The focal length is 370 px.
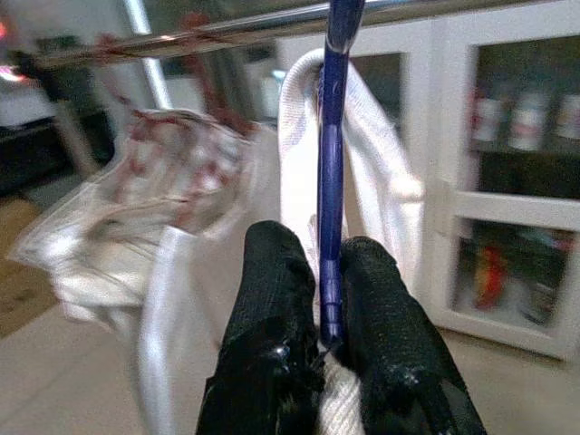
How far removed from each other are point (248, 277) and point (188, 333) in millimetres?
227

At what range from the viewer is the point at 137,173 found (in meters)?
0.508

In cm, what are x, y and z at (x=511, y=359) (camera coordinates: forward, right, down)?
(94.3, 57.7, 37.9)

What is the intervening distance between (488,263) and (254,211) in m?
0.777

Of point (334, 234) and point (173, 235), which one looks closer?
point (334, 234)

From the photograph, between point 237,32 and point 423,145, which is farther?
point 423,145

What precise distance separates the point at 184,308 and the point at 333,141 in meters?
0.217

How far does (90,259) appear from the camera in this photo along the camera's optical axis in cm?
29.3

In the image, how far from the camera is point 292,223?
4.33 inches

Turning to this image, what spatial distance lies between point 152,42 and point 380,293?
0.350 metres

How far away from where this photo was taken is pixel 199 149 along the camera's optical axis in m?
0.466

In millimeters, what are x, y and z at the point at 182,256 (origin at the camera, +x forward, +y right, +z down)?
(273, -82, 32)

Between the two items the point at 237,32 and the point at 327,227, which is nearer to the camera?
the point at 327,227

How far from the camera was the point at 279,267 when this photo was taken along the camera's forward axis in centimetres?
7.4

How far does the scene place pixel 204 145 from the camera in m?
0.461

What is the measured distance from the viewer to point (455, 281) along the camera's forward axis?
993 millimetres

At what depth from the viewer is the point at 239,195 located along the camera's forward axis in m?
0.373
